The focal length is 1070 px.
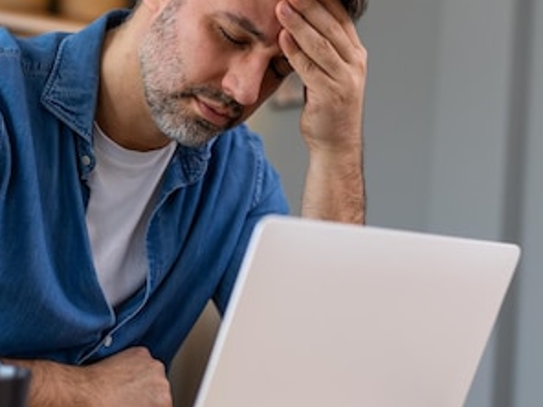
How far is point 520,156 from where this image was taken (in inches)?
126

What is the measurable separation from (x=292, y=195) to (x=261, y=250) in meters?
3.82

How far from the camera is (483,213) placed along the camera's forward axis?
321cm

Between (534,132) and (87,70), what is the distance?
2.21 meters

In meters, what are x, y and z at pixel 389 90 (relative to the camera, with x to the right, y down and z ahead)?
(0.42, -0.40, 3.83)

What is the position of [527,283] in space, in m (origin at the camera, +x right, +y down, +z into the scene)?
(0.72, 0.23, 3.14)

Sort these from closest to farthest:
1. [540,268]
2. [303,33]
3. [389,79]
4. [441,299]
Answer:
[441,299] → [303,33] → [540,268] → [389,79]

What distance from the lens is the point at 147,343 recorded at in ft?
4.23

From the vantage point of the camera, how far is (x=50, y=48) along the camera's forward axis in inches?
47.1

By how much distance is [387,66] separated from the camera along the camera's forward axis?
385 centimetres

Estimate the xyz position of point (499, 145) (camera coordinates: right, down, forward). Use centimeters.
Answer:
(66, -17, 317)

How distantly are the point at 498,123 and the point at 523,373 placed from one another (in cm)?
72

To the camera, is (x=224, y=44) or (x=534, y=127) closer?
(x=224, y=44)

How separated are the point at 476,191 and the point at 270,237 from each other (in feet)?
8.88

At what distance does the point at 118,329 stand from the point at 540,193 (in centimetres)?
214

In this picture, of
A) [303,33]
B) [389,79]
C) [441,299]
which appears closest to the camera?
[441,299]

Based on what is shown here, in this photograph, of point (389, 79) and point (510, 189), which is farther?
point (389, 79)

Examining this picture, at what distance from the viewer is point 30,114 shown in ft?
3.69

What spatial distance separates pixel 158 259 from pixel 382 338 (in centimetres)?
54

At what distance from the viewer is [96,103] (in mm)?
1210

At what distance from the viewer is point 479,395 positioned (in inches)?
126

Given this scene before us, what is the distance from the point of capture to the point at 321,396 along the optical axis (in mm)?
716
